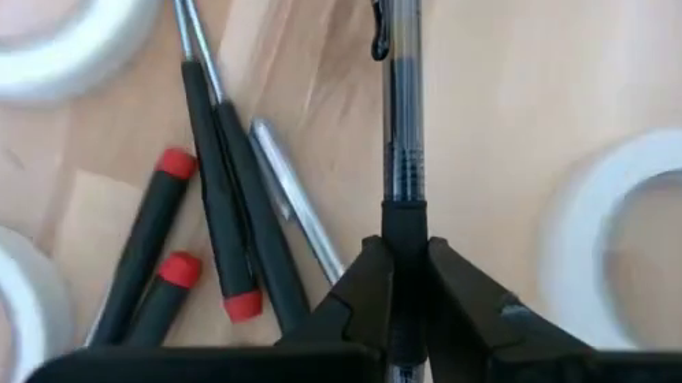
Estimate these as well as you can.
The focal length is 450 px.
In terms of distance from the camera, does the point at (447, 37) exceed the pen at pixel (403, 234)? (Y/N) Y
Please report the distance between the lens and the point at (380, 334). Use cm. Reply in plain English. 6.2 centimetres from the camera.
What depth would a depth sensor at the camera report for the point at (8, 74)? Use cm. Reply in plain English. The point at (8, 74) sits about 17.8 centimetres away.
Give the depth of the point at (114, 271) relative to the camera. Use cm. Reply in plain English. Its depth is about 18.9 centimetres.
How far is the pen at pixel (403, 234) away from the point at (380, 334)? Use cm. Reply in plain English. My estimate is 4.0 centimetres.
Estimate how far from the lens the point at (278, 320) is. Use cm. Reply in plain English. I'd estimate 17.7 centimetres.
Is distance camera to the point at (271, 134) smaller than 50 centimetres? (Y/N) Y
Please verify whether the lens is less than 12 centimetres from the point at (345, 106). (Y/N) N
